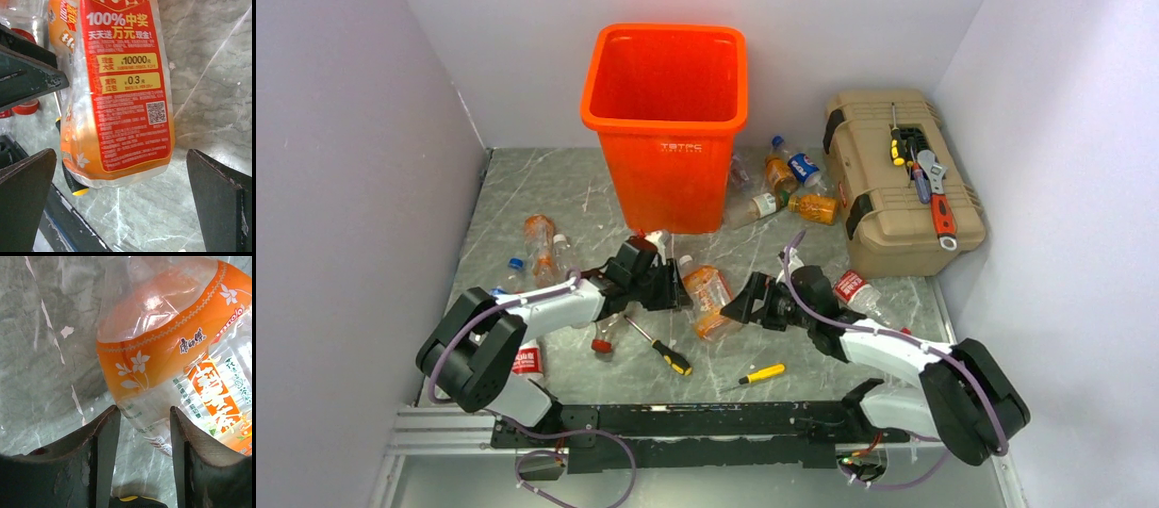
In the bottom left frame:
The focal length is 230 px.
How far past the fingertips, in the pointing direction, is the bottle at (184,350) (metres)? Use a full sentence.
For the fingertips to be even with the bottle at (184,350), the arm must advance 0.010 m.
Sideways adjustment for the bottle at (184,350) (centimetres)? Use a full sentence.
To line the gripper up with the bottle at (184,350), it needs to move 2.2 cm to the right.
